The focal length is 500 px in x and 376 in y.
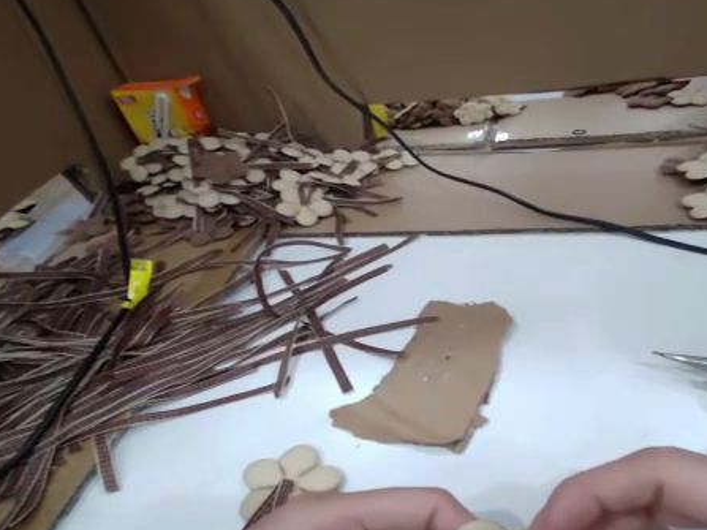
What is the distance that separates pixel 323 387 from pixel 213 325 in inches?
4.18

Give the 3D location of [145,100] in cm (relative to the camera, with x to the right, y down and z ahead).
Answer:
(-18.5, -18.9, 52.0)

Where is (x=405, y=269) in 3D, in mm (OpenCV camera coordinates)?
(37, 6, 352)

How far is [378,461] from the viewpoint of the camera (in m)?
0.209

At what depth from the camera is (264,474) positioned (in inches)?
8.38

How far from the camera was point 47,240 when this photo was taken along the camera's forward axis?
1.567 feet

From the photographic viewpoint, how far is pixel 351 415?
23.4 centimetres

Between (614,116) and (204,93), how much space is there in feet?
1.342

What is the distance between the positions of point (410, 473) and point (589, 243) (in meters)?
0.241

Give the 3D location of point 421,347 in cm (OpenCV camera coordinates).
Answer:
(3.8, 6.1, 27.0)

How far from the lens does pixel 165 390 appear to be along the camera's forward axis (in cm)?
27.6

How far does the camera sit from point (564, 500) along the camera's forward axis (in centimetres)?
11.0

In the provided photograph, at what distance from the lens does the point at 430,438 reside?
0.212 metres

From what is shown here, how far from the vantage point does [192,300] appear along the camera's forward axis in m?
0.352

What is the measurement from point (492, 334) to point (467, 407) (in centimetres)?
6.4

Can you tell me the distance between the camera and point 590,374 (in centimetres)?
23.1
